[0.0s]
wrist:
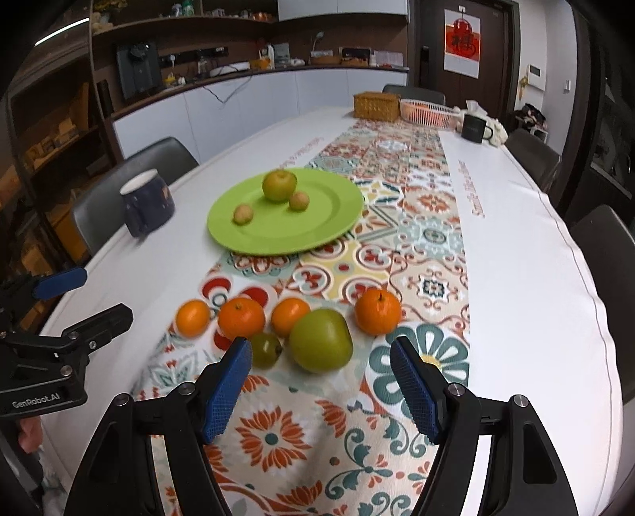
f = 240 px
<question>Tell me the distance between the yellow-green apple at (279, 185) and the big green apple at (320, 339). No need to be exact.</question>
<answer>Best guess: 9 inches.</answer>
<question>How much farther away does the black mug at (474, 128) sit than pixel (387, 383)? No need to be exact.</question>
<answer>The gap is 17 inches.</answer>
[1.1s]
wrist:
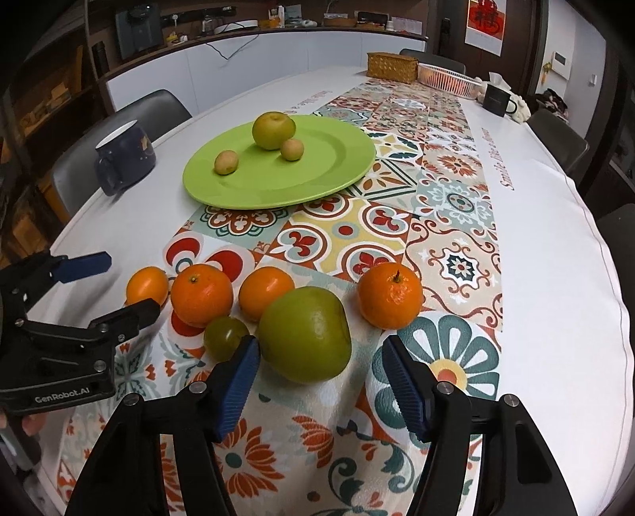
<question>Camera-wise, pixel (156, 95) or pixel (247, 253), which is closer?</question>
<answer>Pixel (247, 253) is in front.</answer>
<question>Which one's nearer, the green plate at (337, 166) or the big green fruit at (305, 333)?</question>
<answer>The big green fruit, I think.</answer>
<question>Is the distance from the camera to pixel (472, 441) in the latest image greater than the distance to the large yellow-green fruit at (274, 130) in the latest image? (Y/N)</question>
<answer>N.</answer>
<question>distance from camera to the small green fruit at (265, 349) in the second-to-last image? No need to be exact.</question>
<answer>Somewhere near 7 inches.</answer>
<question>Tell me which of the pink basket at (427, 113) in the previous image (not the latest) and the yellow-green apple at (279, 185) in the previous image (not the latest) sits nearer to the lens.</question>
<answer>The yellow-green apple, I think.</answer>
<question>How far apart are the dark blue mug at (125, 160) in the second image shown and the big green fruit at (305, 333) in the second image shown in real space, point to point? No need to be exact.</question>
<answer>Approximately 14 inches.</answer>
